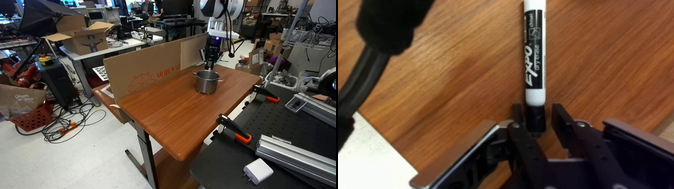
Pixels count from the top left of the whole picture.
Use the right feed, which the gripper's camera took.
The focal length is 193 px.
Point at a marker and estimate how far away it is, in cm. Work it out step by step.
Pixel: (535, 52)
Edge pixels: (525, 67), (545, 67)
Apparent size = 545 − 525 = 20 px
Physical size ≈ 1.7 cm
Depth = focal length × physical size ÷ apparent size = 193 × 1.7 ÷ 20 = 16.4 cm
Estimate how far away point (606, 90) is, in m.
0.18
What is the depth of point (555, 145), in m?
0.14
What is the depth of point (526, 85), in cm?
16.4
